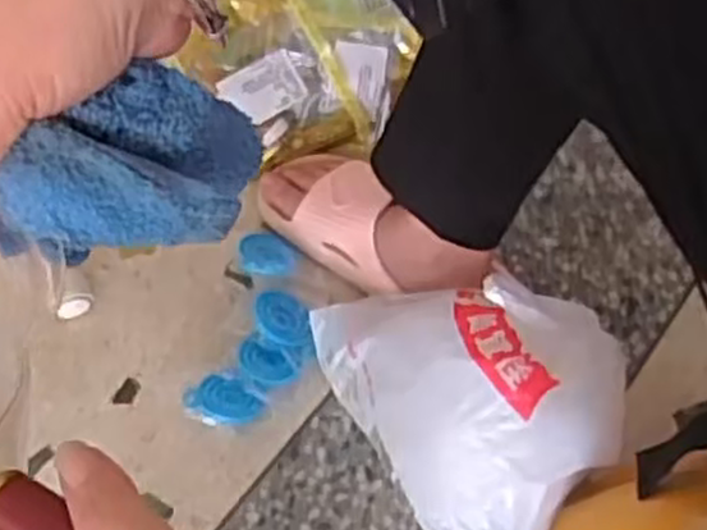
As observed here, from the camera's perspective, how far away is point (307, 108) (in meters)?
0.89

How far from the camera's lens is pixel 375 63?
34.75 inches

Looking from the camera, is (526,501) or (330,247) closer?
(526,501)

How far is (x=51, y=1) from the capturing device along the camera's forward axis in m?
0.26

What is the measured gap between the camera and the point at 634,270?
91.2cm

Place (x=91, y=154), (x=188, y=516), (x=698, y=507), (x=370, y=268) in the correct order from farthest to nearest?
(x=370, y=268), (x=188, y=516), (x=698, y=507), (x=91, y=154)

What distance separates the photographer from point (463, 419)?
2.184 feet

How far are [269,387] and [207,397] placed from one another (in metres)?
0.05

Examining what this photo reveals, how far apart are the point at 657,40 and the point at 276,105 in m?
0.44

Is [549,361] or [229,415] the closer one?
[549,361]

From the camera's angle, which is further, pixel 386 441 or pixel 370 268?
pixel 370 268

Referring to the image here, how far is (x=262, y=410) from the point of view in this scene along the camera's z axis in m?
0.77

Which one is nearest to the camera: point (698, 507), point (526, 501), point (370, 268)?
point (698, 507)

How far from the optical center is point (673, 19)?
498mm

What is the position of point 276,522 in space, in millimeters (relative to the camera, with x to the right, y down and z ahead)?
(-60, 202, 756)

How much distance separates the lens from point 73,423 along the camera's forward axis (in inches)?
29.99

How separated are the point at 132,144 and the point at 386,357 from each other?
463mm

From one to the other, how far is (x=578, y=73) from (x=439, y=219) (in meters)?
0.24

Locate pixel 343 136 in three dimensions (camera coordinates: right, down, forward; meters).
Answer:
(-0.010, -0.122, 0.905)

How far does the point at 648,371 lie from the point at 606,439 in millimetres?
180

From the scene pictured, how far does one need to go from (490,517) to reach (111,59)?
491 millimetres

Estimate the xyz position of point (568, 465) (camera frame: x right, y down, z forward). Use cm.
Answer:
(15.0, 14.0, 68.1)

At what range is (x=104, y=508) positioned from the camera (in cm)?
27.5
